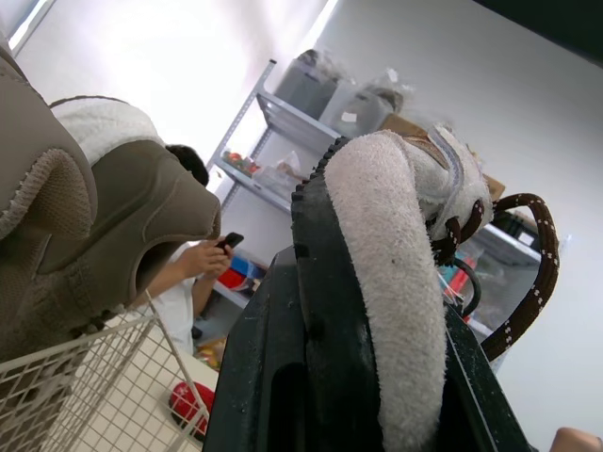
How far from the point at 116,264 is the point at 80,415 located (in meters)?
0.184

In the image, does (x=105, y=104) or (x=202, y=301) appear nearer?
(x=105, y=104)

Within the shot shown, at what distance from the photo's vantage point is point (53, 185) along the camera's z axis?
0.299 feet

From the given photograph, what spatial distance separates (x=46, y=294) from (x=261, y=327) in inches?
7.45

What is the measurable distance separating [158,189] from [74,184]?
0.114 metres

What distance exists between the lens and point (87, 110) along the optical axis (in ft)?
0.651

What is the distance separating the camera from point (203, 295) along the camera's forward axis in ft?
4.051

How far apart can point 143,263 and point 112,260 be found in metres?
0.038

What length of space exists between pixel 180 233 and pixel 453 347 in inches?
7.10

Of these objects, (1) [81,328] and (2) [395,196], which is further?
(1) [81,328]

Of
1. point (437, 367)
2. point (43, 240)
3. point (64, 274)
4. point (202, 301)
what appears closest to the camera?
point (437, 367)

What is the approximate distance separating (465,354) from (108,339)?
0.820 feet

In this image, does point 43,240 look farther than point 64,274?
No

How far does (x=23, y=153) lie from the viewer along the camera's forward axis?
8.3cm

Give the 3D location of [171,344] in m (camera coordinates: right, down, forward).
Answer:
(-0.098, 0.089, 0.276)

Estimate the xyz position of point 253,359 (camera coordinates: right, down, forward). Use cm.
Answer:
(-0.8, 2.2, 6.2)

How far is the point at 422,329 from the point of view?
0.185 feet

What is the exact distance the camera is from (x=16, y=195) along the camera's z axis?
0.263ft

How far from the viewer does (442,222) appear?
98mm

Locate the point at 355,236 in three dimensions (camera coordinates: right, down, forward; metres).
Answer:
(0.009, 0.002, 0.063)

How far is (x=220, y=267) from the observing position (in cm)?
111.8

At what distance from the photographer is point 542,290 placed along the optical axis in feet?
0.339

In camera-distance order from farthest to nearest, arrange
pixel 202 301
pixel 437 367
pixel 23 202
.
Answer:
1. pixel 202 301
2. pixel 23 202
3. pixel 437 367
